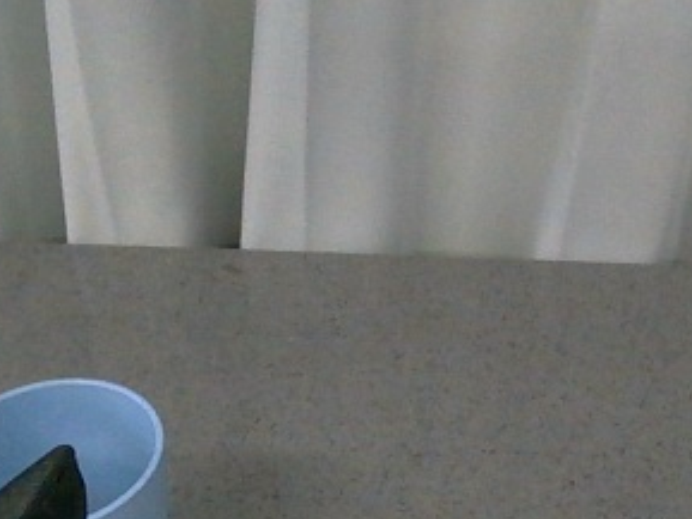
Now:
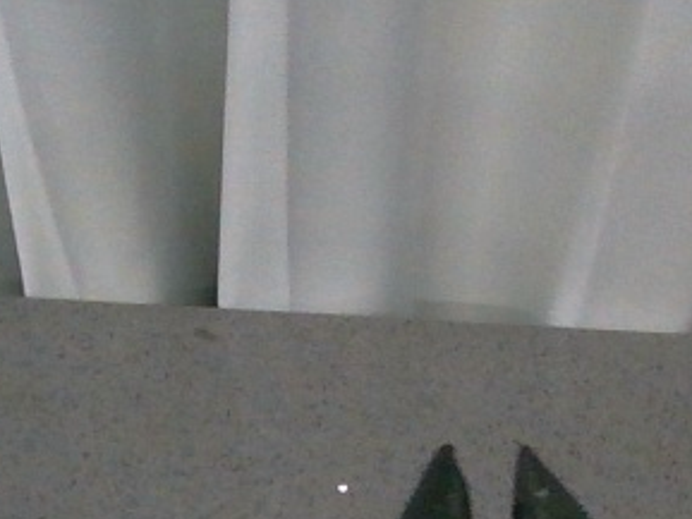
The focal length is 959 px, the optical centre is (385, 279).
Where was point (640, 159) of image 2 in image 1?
[609, 101]
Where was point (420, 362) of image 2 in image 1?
[423, 288]
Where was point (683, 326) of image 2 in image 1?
[651, 257]
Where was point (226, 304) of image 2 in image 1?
[248, 246]
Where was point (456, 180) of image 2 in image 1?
[451, 128]
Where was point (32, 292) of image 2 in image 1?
[74, 239]
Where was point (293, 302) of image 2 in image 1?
[308, 243]
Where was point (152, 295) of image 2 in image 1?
[182, 239]
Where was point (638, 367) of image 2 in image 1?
[613, 289]
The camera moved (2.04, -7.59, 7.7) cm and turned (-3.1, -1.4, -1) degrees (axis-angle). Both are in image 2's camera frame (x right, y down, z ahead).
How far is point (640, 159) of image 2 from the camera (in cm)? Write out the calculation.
Match in image 1: (609, 101)
Lens distortion: small
With the camera's turn undone = (609, 101) rotated by (3.1, 1.4, 1) degrees = (640, 50)
Parallax in y = 50 - 159 = -109 px
Pixels from centre = 50 - 279 = -229 px
Depth = (focal length × move down - pixels from centre × move ahead) / parallax = (959 × (-7.59) - (-229) × 7.7) / (-109) = (-7278.81 - (-1763.3)) / (-109) = -5515.51 / (-109) = 50.6 cm
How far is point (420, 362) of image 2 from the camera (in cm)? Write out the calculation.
Match in image 1: (423, 288)
Lens distortion: small
With the camera's turn undone = (423, 288) rotated by (3.1, 1.4, 1) degrees = (447, 237)
Parallax in y = 237 - 362 = -125 px
Pixels from centre = 237 - 279 = -42 px
Depth = (focal length × move down - pixels from centre × move ahead) / parallax = (959 × (-7.59) - (-42) × 7.7) / (-125) = (-7278.81 - (-323.4)) / (-125) = -6955.41 / (-125) = 55.6 cm
